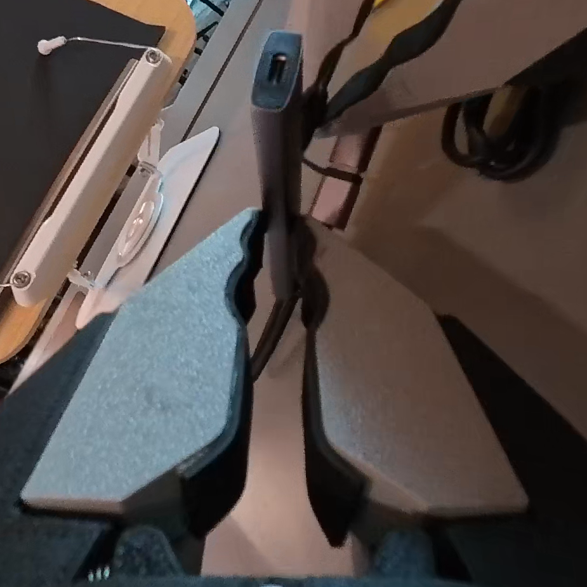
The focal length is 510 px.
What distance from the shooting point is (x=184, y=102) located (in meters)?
0.66

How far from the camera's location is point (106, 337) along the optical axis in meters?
0.09

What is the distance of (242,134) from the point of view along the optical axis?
0.42 metres

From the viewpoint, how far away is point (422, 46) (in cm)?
12.4

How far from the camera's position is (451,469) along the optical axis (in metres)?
0.07

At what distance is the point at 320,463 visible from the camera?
0.241 feet

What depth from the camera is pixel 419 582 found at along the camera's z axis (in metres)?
0.06

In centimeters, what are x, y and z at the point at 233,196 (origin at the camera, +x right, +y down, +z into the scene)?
(-4.5, -7.3, 37.3)

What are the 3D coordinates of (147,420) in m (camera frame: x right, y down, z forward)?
(-0.022, 0.018, 0.076)

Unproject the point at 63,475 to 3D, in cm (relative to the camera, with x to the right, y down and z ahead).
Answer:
(-3.1, 2.4, 6.8)

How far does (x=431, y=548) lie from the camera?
0.206ft

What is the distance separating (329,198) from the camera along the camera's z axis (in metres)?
0.20
